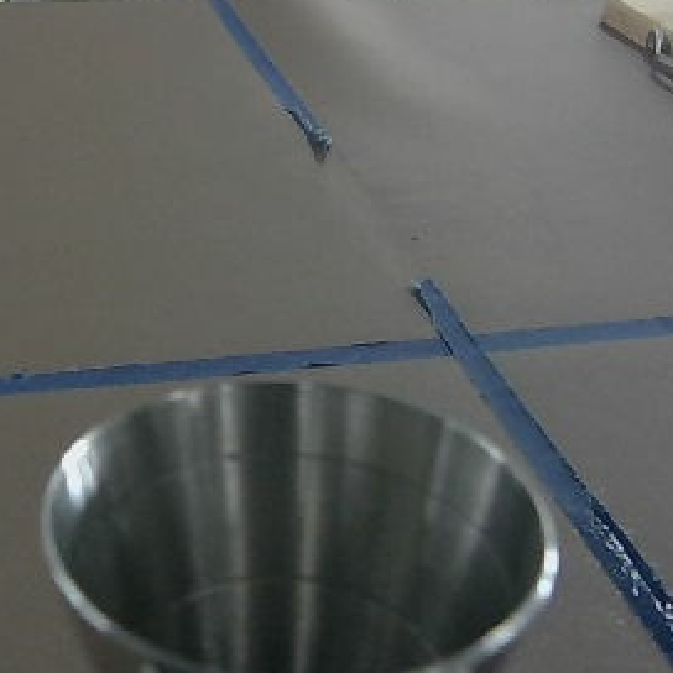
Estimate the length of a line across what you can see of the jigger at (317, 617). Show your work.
Real size: about 6.3 cm
Edges: (75, 617), (533, 617)
Size in the image = 533 - 75 = 458 px
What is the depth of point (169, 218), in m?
0.429
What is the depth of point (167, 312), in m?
0.370
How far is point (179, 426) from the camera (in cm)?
18.6
